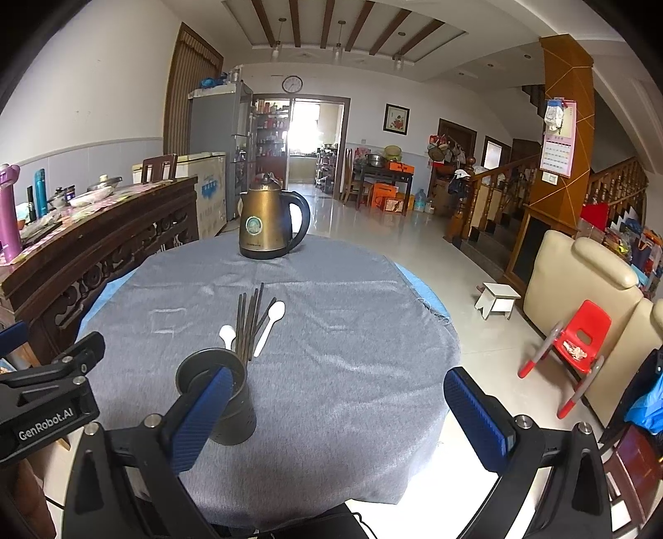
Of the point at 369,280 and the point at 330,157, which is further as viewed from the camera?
the point at 330,157

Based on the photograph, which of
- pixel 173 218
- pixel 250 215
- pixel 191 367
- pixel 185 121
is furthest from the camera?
pixel 185 121

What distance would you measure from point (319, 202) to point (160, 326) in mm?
3949

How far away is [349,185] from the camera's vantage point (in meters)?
4.241

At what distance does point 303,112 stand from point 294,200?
4470 mm

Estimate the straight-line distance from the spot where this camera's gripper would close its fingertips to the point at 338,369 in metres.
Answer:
0.278

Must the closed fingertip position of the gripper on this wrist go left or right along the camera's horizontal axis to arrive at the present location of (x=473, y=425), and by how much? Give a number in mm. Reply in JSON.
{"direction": "right", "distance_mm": 54}

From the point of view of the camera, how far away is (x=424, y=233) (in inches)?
128.26

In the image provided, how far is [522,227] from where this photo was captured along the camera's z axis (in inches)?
68.90

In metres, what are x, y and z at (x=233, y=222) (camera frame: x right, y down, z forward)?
(-1.243, -0.832, 2.800)

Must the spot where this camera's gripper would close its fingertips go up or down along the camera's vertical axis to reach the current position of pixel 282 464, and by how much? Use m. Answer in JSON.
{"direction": "down", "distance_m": 0.168}

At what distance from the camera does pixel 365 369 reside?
0.400 m

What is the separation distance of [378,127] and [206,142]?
10.156 ft

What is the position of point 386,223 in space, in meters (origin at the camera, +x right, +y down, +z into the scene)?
(0.707, -0.970, 3.451)

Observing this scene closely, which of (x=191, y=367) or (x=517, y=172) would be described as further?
(x=517, y=172)

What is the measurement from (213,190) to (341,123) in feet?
9.894

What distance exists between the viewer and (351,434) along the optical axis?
0.295m

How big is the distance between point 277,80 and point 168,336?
4874mm

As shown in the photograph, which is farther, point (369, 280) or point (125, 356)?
point (369, 280)

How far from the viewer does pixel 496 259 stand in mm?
2347

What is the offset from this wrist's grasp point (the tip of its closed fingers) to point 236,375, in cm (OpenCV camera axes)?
(-11.2, 5.6, 12.6)

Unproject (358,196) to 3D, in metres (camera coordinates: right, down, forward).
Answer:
(0.372, -1.642, 4.160)

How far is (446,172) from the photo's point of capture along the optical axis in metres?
4.377

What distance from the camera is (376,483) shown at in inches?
9.42

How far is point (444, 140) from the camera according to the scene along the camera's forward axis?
4054 mm

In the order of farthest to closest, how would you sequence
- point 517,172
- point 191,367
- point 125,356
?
point 517,172, point 125,356, point 191,367

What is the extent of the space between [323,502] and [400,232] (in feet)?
10.480
